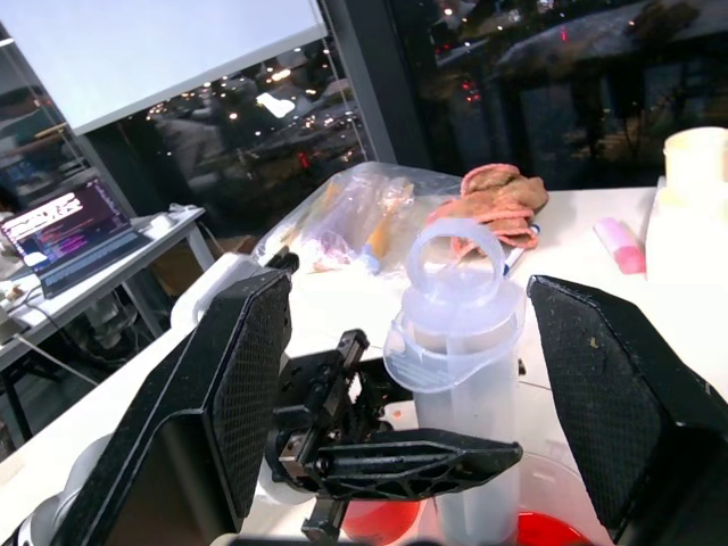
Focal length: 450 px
Depth order question: does the spot at <469, 346> come after the spot at <196, 477> going away from the camera? (yes/no) Answer: Yes.
Please tell me whether the spot at <714, 406> or the spot at <315, 233> is farther from the camera. Answer: The spot at <315, 233>.
depth of the spot at <497, 287> Answer: 14.0 cm.
I'd like the distance from the camera to the spot at <412, 259>. Answer: 14.9 cm.
Give me the depth of the spot at <418, 411>. Answer: 15.9 cm.
Distance from the spot at <315, 233> to the spot at <196, 477>? Answer: 69.6 cm.
